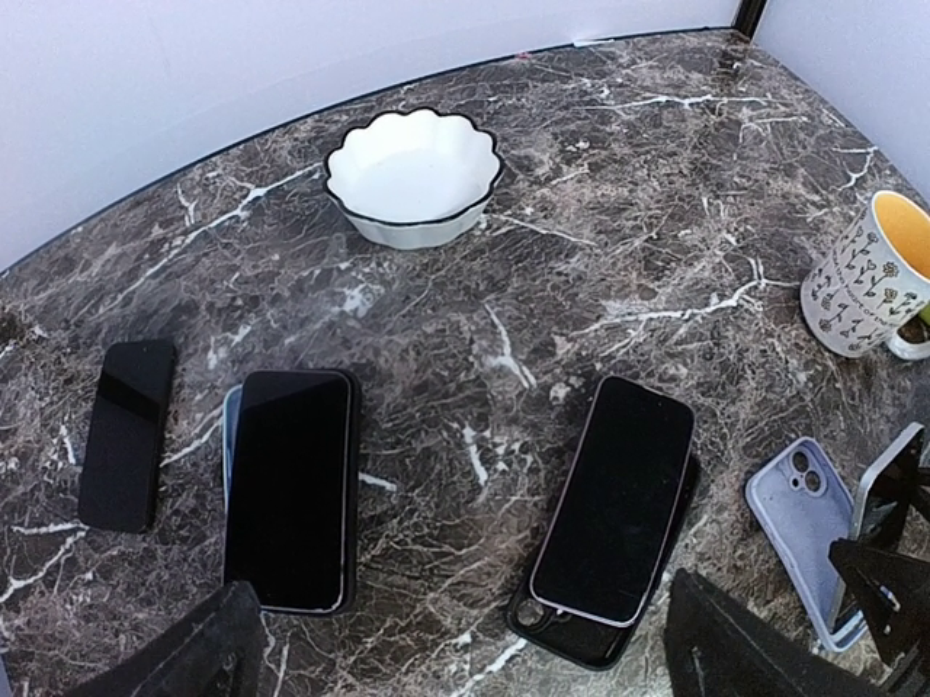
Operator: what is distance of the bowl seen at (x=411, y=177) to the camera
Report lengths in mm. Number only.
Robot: 406
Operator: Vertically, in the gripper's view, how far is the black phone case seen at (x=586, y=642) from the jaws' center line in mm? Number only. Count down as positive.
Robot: 169
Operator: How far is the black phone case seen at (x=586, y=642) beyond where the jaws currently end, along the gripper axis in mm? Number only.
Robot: 96
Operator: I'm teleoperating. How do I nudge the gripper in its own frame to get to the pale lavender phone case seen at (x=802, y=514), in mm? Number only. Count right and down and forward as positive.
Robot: 241, 130, 145
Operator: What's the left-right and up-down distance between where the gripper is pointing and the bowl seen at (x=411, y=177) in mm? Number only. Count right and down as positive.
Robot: -39, -56
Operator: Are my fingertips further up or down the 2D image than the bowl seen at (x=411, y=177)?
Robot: down
